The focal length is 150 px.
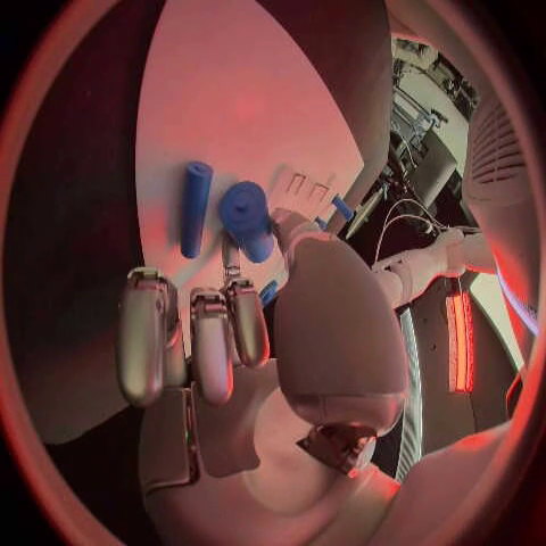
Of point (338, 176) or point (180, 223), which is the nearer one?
point (180, 223)

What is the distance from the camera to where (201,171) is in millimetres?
65

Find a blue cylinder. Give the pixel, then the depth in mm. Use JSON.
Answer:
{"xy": [195, 209], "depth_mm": 73}

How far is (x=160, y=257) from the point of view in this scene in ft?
0.30

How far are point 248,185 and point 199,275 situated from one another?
0.08 m

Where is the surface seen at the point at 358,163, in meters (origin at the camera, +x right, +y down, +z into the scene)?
(0.176, -0.172, 0.240)

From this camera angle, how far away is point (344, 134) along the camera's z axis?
0.14 meters

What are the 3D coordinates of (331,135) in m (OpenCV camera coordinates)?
(0.067, -0.117, 0.130)

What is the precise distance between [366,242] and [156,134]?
103.26 inches

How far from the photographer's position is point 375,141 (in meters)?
0.23

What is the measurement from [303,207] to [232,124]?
0.12 meters

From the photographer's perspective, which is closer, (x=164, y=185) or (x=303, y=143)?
(x=164, y=185)

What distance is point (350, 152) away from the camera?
187 mm

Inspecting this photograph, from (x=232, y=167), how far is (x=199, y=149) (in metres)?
0.03

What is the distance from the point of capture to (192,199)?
69 millimetres

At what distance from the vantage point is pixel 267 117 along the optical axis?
78 millimetres

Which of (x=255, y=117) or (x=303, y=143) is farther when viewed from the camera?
(x=303, y=143)

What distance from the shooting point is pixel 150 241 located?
0.259ft
